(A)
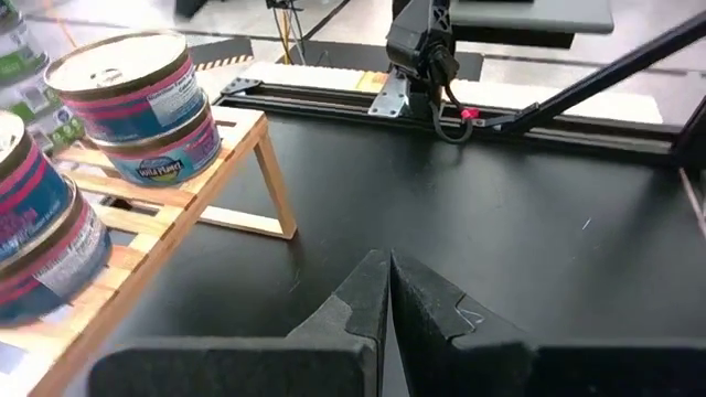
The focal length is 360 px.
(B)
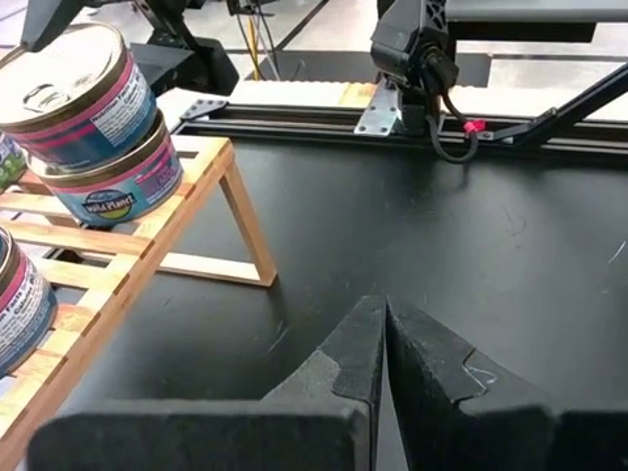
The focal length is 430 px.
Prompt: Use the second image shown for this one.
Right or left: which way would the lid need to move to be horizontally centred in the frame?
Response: right

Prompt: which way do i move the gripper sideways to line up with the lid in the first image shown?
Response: left

